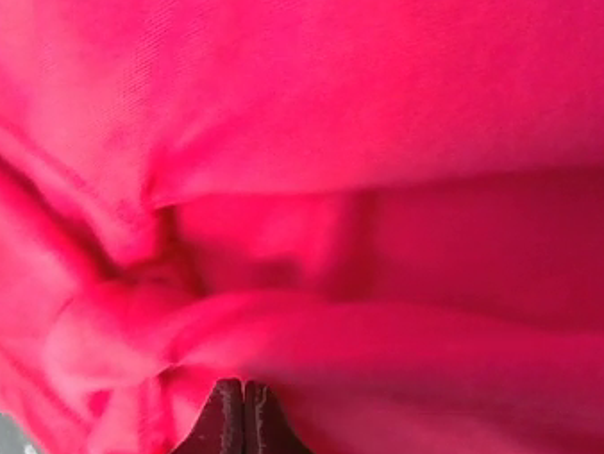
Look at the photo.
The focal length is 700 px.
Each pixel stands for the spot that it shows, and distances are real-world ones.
The estimated distance from point column 90, row 410 to point column 240, row 249 is 8 cm.
In this image, the depth of point column 417, row 256 is roughly 11 cm.
Measured from the camera, point column 90, row 410 is 18 cm away.
